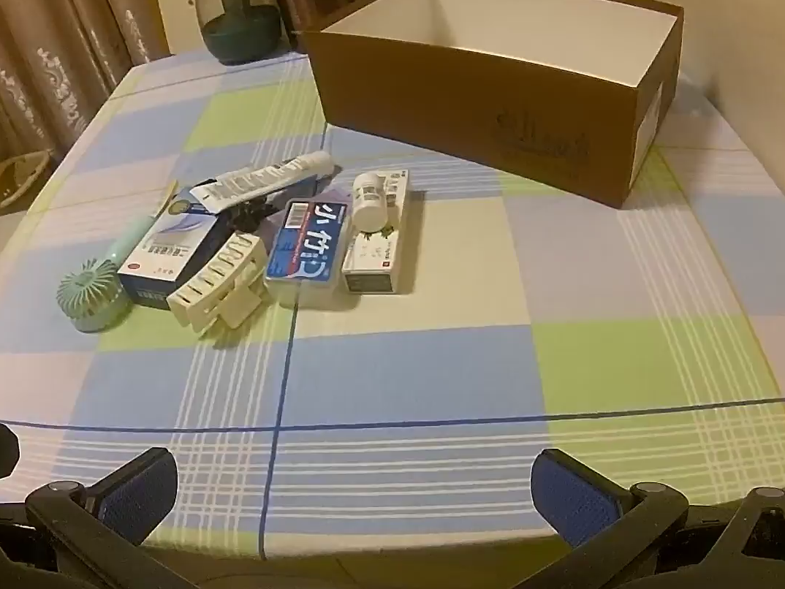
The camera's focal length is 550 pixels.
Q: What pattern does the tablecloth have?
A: Pastel checks with stripes
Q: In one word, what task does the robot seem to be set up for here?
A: Tidying
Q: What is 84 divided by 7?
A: 12
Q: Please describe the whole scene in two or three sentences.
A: A table with a checked cloth holds a cluster of small items, including a mint green fan, a cream hair clip, a white tube, a small white bottle and a few packs. A large open cardboard box stands towards the back of the table. Two dark gripper jaws are visible at the bottom, and a patterned curtain hangs at the upper left.
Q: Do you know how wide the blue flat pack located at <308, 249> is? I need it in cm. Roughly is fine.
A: I'd say 5 centimeters.
